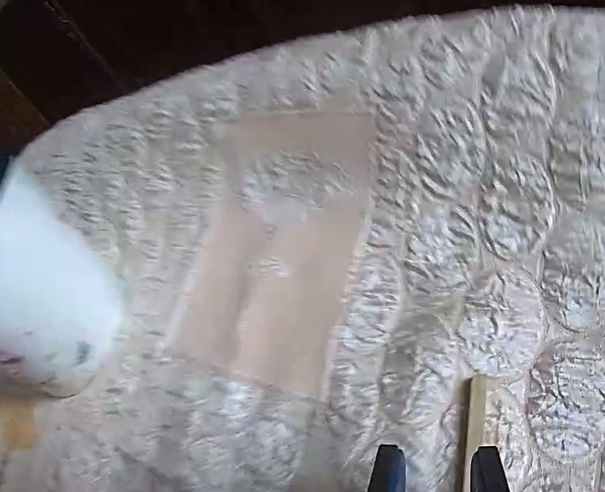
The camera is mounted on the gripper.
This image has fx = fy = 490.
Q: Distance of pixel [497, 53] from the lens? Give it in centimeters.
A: 18.2 cm.
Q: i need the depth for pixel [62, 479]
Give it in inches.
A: 9.2 in.
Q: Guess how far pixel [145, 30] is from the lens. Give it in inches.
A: 37.5 in.
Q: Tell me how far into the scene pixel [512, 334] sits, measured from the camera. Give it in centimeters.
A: 15.7 cm.
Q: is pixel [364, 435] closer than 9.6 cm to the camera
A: No.
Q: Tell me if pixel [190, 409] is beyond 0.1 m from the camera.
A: Yes.
